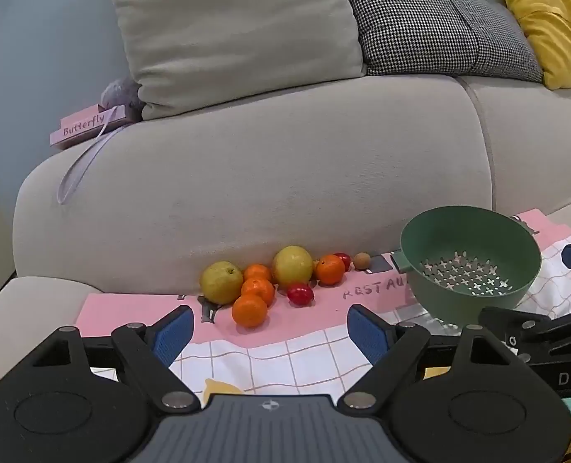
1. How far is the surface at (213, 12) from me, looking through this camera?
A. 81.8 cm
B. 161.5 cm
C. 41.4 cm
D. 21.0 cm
C
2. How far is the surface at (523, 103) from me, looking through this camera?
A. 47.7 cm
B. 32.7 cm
A
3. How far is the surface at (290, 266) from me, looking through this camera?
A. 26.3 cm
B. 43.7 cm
B
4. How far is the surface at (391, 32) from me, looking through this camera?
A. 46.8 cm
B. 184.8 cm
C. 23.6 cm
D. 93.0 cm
A
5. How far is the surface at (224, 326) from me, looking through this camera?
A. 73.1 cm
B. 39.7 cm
B
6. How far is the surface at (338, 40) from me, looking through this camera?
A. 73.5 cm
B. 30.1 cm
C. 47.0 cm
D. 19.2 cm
C
